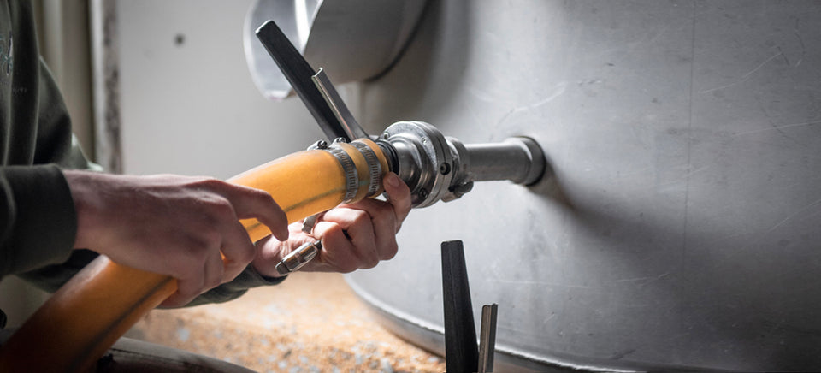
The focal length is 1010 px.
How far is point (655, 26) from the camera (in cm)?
113.0
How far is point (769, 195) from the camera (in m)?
1.108
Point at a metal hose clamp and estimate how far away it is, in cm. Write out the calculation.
Location: (347, 171)
Edges: (337, 146), (352, 200)
Size in the image = √((352 − 337)² + (200 − 146)²) = 56 px
Physical size ≈ 5.7 cm
Depth = focal length × physical size ÷ size in the image = 1010 × 5.7 ÷ 56 = 102.8 cm
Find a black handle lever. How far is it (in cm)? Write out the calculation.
Location: (300, 79)
Edges: (263, 23), (346, 140)
Size in the image = √((346 − 263)² + (140 − 23)²) = 143 px
Physical size ≈ 15.8 cm
Depth = focal length × physical size ÷ size in the image = 1010 × 15.8 ÷ 143 = 111.6 cm
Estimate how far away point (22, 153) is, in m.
1.194
